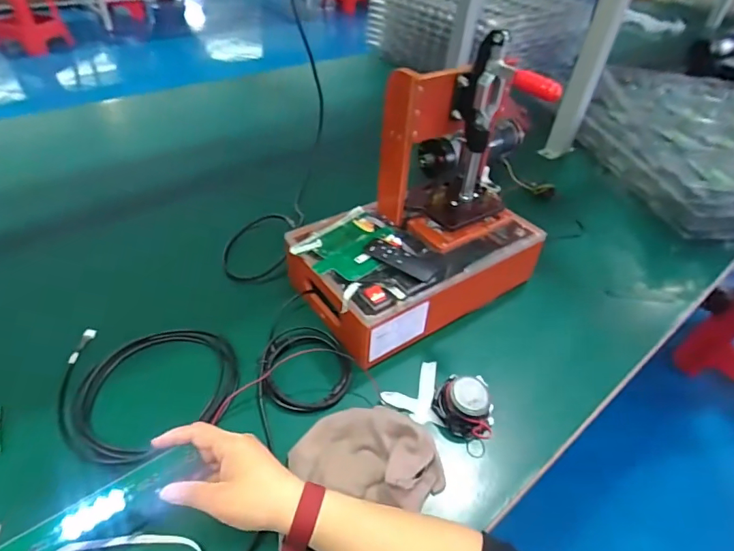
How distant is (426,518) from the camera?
15.71 inches

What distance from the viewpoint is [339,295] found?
550 millimetres

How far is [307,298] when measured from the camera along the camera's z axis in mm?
638

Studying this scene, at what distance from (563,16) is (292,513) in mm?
1540

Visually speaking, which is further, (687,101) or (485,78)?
(687,101)

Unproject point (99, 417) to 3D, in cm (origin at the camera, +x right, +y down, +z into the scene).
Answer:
(-30.0, 16.0, 50.8)

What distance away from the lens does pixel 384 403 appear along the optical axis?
535 millimetres

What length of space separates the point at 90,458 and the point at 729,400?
1690mm

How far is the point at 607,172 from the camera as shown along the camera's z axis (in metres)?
0.975

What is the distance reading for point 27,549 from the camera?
1.160 ft

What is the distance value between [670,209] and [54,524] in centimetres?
95.7

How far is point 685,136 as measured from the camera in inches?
35.80

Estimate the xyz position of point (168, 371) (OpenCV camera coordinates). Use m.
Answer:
(-0.239, 0.116, 0.546)

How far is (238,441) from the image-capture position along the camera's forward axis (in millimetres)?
414

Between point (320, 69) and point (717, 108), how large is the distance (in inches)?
44.52

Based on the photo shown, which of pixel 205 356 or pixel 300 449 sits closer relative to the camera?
pixel 300 449

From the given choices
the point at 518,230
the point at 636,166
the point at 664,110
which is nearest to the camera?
the point at 518,230

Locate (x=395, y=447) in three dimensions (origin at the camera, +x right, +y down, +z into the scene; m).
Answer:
(0.030, 0.179, 0.473)

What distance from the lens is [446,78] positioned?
0.530 metres

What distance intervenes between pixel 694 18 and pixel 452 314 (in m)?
2.221

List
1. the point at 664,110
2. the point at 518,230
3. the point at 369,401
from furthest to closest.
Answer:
the point at 664,110 > the point at 518,230 > the point at 369,401

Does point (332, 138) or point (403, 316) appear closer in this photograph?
point (403, 316)

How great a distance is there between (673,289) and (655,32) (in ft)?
5.411
